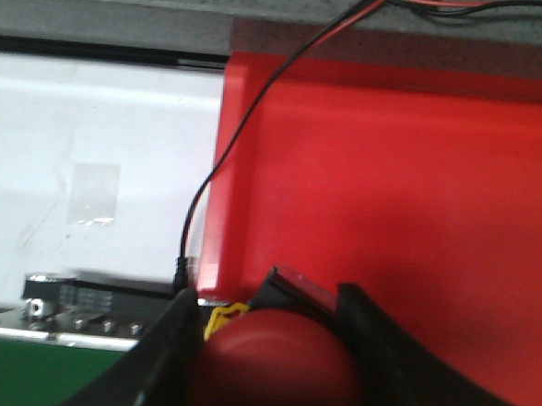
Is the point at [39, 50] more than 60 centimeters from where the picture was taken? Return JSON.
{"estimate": false}
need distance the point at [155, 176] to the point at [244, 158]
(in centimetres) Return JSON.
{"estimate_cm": 6.3}
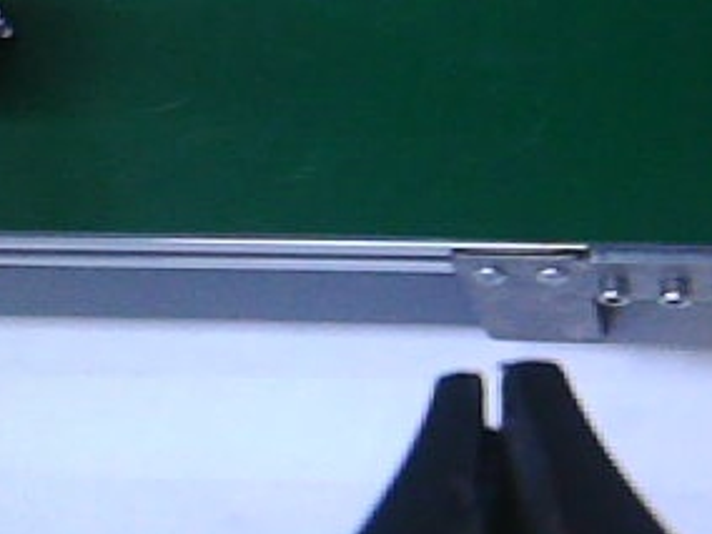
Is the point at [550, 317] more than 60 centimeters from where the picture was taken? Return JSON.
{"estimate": false}
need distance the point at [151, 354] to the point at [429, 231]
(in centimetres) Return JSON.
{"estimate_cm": 12.0}
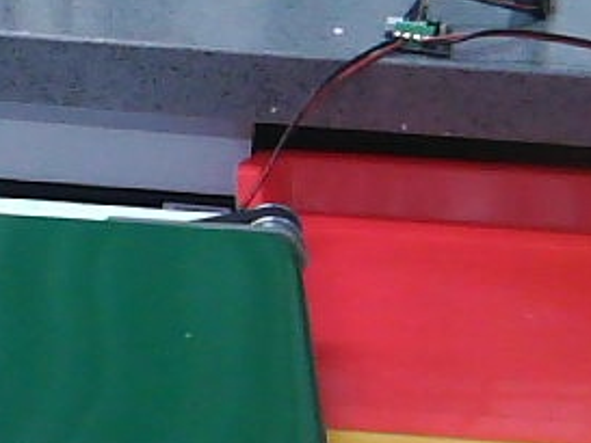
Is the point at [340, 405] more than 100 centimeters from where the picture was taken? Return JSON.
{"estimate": false}
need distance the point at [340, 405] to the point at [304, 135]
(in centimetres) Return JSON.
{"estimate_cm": 19.7}
